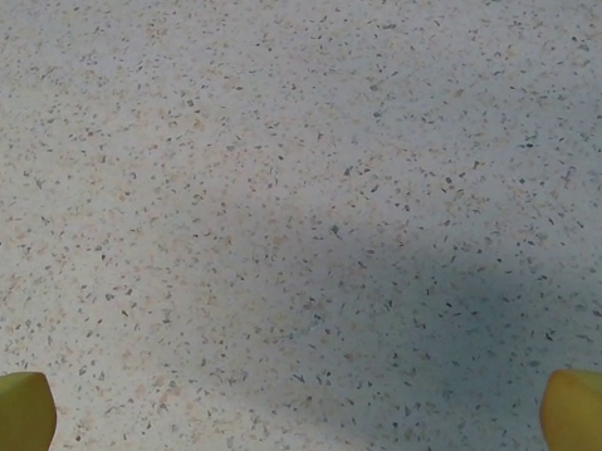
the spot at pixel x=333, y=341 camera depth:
21.0 cm
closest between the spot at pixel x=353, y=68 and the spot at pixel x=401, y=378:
the spot at pixel x=401, y=378
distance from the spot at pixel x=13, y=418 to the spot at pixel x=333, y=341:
14.4 cm
